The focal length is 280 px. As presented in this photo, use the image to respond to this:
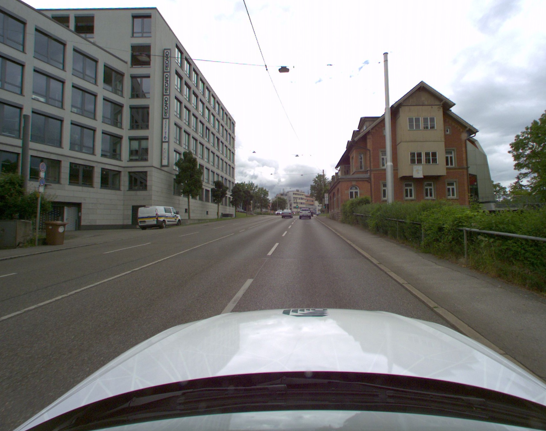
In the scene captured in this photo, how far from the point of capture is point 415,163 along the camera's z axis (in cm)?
2703

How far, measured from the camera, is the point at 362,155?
28.7m

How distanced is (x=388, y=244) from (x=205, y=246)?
7219 millimetres

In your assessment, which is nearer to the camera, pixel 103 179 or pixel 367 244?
pixel 367 244

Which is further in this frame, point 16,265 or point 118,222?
point 118,222

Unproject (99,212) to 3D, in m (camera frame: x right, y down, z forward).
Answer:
(-16.53, -0.36, 28.52)

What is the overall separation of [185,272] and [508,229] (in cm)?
705

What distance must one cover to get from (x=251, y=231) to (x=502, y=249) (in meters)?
14.8

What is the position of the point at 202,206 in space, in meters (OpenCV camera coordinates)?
(-10.74, -1.49, 44.47)

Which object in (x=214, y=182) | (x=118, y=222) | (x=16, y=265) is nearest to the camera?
(x=16, y=265)

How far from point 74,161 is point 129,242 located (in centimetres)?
1680

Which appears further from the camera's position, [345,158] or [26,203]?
[345,158]

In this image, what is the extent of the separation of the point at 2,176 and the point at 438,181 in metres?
32.5

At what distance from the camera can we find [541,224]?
428 centimetres

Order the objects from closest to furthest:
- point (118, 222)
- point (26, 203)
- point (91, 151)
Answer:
point (26, 203) → point (91, 151) → point (118, 222)

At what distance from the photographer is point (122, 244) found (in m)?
13.8

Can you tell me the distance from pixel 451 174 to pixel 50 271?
31266 millimetres

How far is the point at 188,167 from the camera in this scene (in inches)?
1306

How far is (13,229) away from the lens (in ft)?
40.8

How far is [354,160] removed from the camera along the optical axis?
29183mm

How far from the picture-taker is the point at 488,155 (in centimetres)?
3424

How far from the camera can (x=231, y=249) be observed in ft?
34.1

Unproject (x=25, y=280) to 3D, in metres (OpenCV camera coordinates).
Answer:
(-5.42, 1.41, 6.79)
